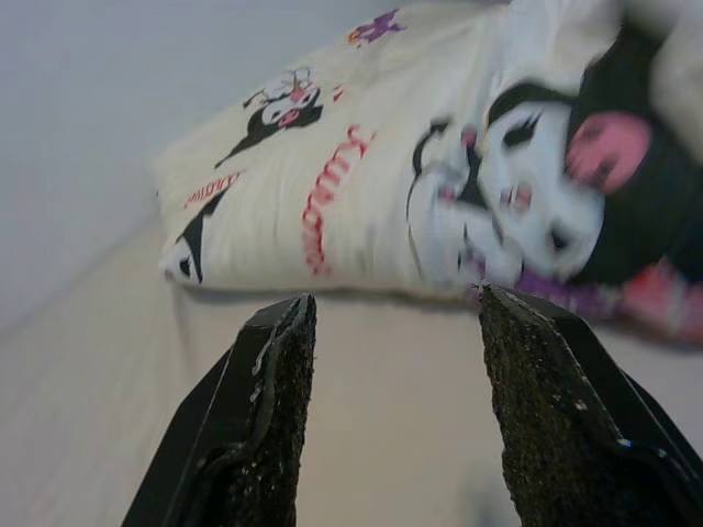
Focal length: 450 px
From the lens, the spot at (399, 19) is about 79.9 cm away.
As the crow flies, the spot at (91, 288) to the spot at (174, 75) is 40.8 cm.
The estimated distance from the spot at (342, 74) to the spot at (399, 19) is 16.9 cm.
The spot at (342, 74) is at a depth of 74.3 cm.
